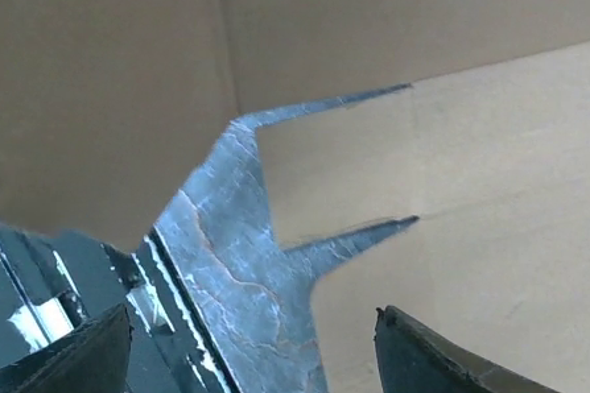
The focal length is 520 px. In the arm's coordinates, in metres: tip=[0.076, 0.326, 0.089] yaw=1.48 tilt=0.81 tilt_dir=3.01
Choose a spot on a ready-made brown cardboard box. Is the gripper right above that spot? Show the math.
Ready-made brown cardboard box: at (561, 174)
Going straight down, the gripper lands at: (243, 286)
Gap right in the picture ≈ 0.143 m
Gap up in the picture ≈ 0.050 m
Picture right, in the arm's axes = (cos(yaw), sin(yaw)) = (cos(1.48), sin(1.48)) = (0.091, 0.996)
Picture up, in the arm's axes = (-sin(yaw), cos(yaw)) = (-0.996, 0.091)
Move = gap right × picture right + gap up × picture up = 0.143 × (0.091, 0.996) + 0.050 × (-0.996, 0.091) = (-0.037, 0.147) m
Goal = tip + move = (0.076, 0.326) + (-0.037, 0.147) = (0.039, 0.473) m
Length of the move = √((-0.037)² + 0.147²) = 0.152 m
Lined up (within 0.02 m)? 0.152 ≥ 0.02, so no
